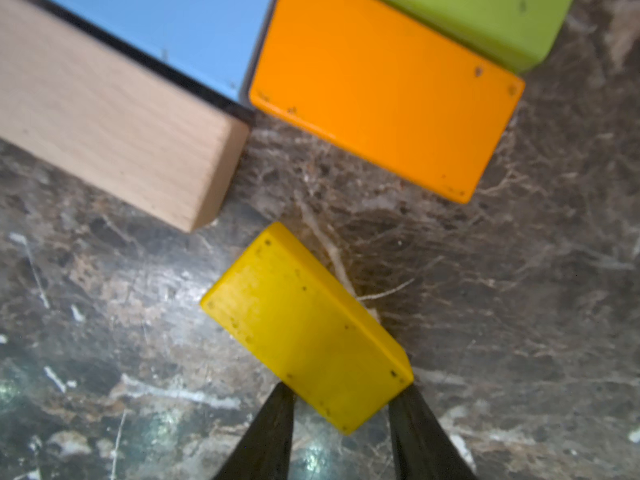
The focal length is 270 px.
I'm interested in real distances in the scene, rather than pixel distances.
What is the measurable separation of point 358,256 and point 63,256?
9.4 centimetres

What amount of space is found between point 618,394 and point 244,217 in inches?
5.63

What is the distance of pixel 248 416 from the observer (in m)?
0.10

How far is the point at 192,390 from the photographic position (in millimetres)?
102

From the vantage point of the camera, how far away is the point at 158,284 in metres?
0.09

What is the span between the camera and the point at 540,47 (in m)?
0.06

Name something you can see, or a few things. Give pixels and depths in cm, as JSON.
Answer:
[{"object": "yellow block", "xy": [304, 329], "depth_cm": 7.6}, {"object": "orange block", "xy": [385, 93], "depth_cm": 6.0}]

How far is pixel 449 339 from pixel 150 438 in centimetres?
11.6

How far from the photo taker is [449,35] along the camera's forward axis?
60 mm

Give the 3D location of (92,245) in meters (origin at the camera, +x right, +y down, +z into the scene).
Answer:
(-0.071, 0.002, 0.091)

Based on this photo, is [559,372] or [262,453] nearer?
[262,453]

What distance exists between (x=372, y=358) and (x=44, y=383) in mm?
118

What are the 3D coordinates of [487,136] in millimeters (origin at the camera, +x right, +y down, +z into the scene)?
(40, -23, 60)

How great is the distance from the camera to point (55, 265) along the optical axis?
9.4cm

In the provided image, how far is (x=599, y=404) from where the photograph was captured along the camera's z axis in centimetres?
9.1

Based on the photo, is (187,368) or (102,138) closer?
(102,138)

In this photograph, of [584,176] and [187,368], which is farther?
[187,368]

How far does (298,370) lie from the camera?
80mm
